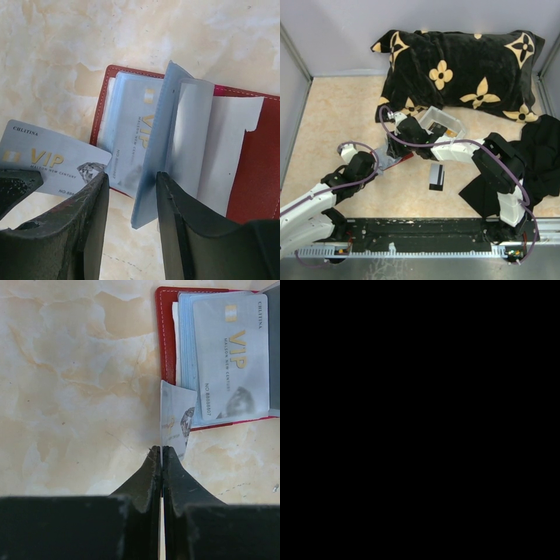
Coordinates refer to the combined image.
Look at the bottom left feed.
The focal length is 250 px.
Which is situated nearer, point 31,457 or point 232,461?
point 31,457

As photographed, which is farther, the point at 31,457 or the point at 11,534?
the point at 31,457

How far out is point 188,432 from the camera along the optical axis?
0.602 ft

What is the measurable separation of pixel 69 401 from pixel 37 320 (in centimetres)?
5.2

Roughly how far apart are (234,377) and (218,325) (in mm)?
39

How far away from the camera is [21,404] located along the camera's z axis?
0.537 feet

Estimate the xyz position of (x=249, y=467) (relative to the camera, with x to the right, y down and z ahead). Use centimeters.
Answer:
(9.8, 4.2, 21.5)

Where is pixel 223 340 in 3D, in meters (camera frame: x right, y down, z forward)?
(0.060, -0.057, 0.176)

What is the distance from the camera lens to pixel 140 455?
0.617 ft

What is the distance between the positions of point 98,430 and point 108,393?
0.026 m

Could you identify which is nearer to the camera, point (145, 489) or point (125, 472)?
point (145, 489)

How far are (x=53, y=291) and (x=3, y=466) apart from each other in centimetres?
11.3

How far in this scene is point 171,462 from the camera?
0.384ft

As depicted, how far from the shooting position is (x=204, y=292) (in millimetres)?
177

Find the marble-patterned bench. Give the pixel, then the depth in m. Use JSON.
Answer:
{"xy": [27, 367], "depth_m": 0.161}

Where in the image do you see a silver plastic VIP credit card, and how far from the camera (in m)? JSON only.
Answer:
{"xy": [176, 417], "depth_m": 0.169}

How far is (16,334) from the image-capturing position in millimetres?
157

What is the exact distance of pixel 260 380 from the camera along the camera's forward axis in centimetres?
18.4

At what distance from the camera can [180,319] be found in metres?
0.172
